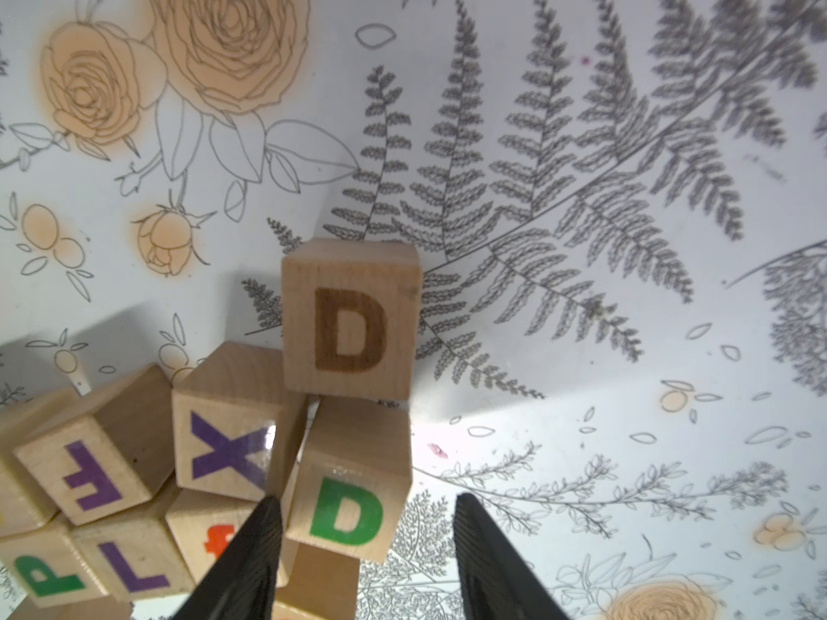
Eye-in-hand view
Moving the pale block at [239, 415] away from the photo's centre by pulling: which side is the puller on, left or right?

Left.

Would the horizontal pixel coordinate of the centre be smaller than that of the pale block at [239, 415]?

No.

